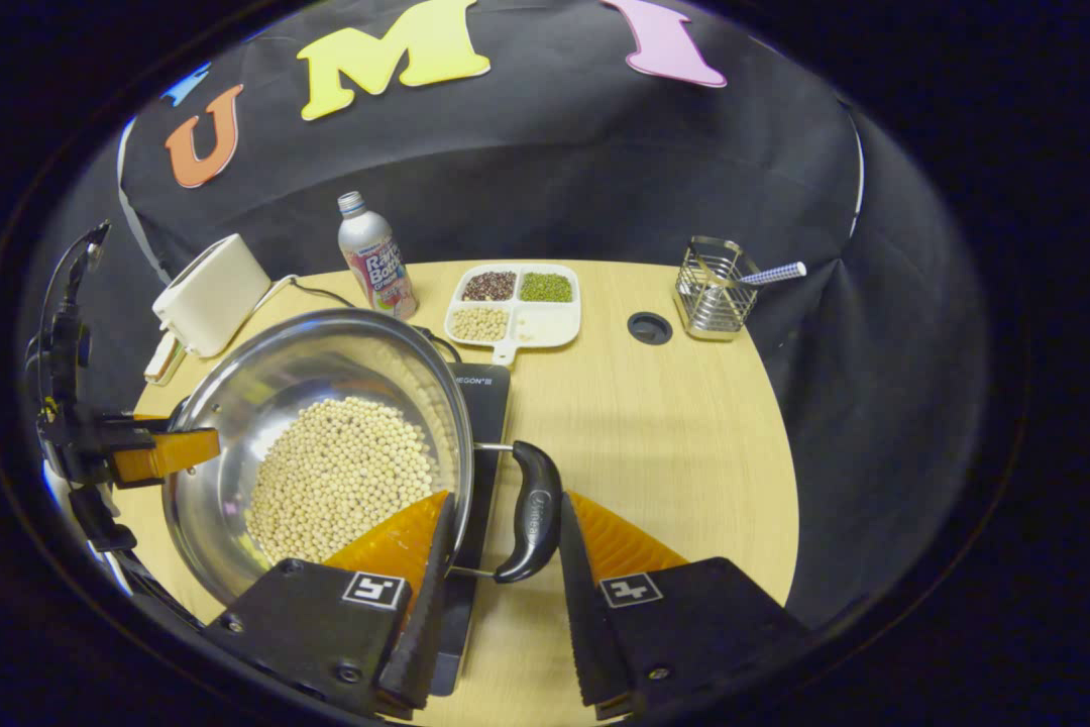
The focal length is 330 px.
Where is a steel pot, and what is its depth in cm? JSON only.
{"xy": [297, 354], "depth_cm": 22.4}
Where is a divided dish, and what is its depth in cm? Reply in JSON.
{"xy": [517, 304], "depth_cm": 36.9}
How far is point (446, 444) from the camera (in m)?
0.184
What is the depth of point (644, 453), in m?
0.246
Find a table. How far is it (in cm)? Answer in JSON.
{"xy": [649, 328], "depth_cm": 33.1}
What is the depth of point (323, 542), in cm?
16.7
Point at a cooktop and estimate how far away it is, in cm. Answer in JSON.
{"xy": [482, 403], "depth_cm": 25.2}
